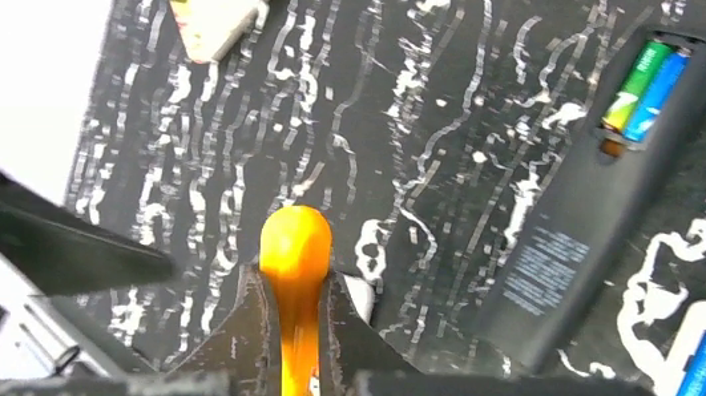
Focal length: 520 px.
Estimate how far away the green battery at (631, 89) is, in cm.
23.6
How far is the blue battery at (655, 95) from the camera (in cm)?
22.9
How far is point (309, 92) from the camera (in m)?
0.43
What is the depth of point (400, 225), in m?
0.35
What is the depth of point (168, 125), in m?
0.57
